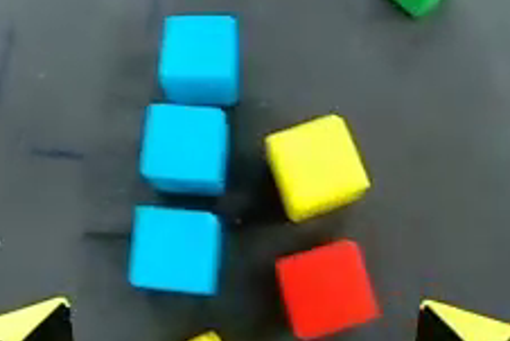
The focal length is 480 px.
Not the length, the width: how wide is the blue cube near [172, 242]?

34 millimeters

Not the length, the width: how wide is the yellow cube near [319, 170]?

34 millimeters

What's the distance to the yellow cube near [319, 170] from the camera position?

181 millimeters

